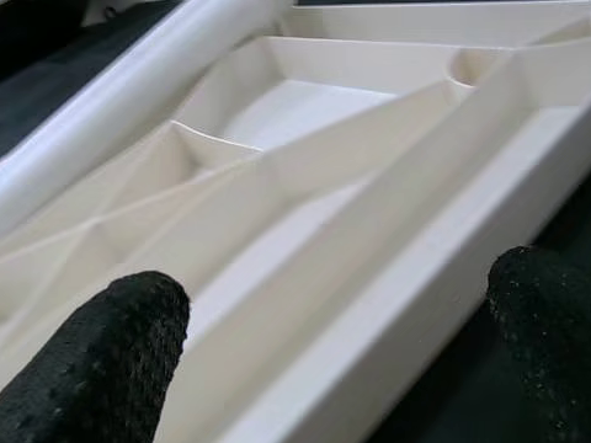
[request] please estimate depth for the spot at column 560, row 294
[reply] about 8 cm
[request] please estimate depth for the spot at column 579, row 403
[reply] about 7 cm
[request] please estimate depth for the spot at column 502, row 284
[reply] about 9 cm
